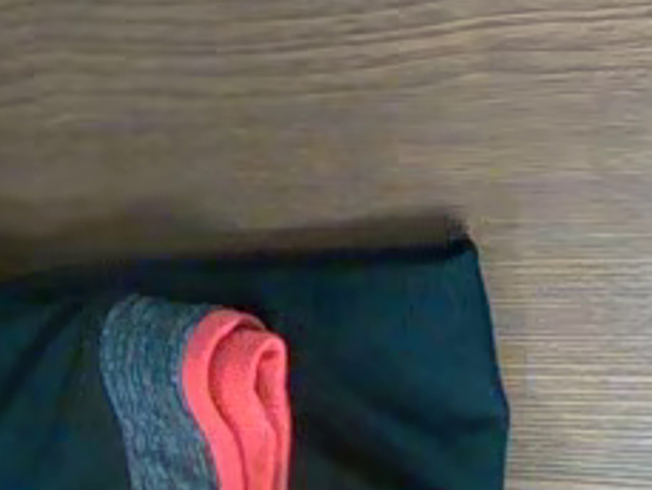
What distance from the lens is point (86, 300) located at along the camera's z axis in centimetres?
32.1

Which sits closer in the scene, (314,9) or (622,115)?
(622,115)

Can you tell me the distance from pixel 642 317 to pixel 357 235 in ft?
0.313

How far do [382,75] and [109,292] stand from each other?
0.121m

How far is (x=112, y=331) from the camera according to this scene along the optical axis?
0.990 ft

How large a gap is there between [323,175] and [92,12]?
97 millimetres

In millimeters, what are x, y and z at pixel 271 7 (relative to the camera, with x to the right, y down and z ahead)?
(-17, -77, 299)

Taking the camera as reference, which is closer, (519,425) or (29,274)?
(519,425)

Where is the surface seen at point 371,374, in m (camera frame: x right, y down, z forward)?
(0.015, 0.042, 0.305)

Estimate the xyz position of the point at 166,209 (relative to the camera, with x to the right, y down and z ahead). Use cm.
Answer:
(-5.5, -1.3, 32.7)

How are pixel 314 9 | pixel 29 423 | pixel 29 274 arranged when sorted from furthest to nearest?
pixel 29 274 → pixel 29 423 → pixel 314 9

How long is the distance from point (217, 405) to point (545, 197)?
0.396 feet

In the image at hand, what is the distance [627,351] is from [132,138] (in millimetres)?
181

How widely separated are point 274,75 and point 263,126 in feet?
0.058

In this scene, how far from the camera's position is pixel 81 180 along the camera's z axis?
33.5 cm

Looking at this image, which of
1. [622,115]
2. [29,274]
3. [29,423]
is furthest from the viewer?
[29,274]

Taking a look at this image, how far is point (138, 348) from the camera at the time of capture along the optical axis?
0.296 m

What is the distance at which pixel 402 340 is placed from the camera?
0.300m

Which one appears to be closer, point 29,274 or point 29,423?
point 29,423

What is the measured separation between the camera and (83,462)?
1.028 feet

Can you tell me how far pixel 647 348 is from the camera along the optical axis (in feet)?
0.944

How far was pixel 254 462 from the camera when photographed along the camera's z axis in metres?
0.294

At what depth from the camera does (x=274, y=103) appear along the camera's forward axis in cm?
30.6
